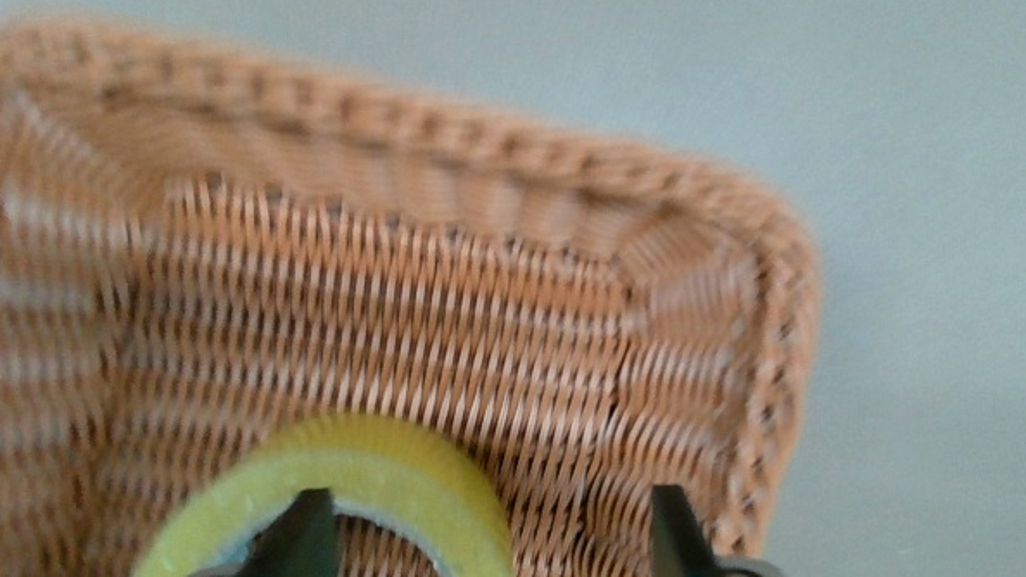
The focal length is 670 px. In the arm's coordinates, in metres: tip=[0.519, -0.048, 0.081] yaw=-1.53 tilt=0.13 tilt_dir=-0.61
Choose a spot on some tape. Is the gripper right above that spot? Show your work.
Tape: pixel (380, 469)
Spot straight below the gripper: (488, 437)
Gap right in the image ≈ -0.030 m
Gap up in the image ≈ 0.004 m
Image right, in the arm's axes = (cos(yaw), sin(yaw)) = (cos(-1.53), sin(-1.53)) = (0.041, -0.999)
Image up, in the arm's axes = (-sin(yaw), cos(yaw)) = (0.999, 0.041)
Move = gap right * image right + gap up * image up = -0.030 * (0.041, -0.999) + 0.004 * (0.999, 0.041) = (0.003, 0.030) m
New position = tip + move = (0.519, -0.048) + (0.003, 0.030) = (0.522, -0.018) m
Distance to move = sqrt(0.003^2 + 0.030^2) = 0.030 m
Lined up (within 0.02 m)? 0.030 >= 0.02, so no
